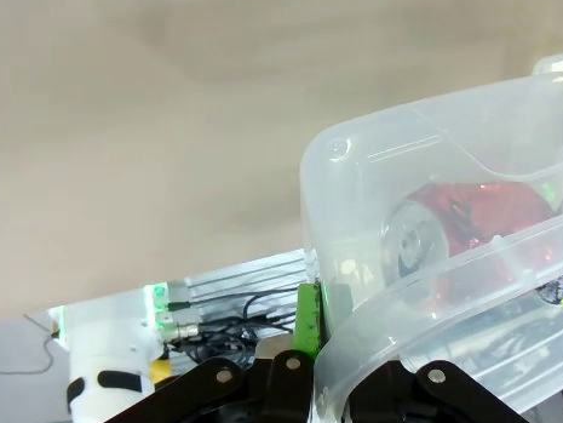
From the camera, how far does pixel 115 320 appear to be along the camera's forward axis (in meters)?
0.542

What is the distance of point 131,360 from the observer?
514mm

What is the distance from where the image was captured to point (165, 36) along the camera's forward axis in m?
0.273

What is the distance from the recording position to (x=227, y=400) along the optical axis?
0.326ft

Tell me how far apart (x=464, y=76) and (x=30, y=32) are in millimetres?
346

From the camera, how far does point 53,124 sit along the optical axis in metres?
0.294

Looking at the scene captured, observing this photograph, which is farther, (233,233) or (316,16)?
(233,233)

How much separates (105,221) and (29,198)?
0.072 metres

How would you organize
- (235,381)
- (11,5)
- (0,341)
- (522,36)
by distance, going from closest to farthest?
(235,381)
(11,5)
(522,36)
(0,341)

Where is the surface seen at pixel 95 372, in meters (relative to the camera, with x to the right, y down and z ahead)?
(-0.229, 0.196, 0.481)

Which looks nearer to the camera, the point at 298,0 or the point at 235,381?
the point at 235,381

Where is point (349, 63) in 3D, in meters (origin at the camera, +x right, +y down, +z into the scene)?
(0.051, -0.113, 0.321)

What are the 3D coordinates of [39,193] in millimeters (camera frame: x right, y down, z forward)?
(-204, -15, 331)

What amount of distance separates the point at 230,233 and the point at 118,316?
24.4 cm

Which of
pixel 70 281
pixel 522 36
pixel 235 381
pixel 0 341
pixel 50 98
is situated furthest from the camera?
pixel 0 341

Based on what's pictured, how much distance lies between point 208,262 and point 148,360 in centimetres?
21.6

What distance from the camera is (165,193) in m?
0.366

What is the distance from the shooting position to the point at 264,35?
29.0cm

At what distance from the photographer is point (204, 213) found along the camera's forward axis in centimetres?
39.3

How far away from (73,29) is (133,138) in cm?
9.8

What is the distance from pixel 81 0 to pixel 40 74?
0.202 feet

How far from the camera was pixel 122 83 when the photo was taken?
0.944 ft

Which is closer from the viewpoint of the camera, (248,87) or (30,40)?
(30,40)
